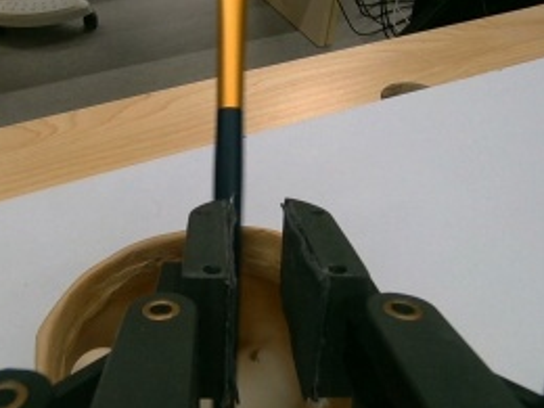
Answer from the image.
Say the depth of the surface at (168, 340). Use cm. 6.2 cm
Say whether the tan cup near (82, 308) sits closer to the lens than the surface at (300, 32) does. yep
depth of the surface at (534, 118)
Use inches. 12.1 in
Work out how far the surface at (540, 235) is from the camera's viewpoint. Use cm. 23.9 cm
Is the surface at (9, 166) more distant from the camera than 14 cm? yep
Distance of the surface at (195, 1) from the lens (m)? 1.794 m
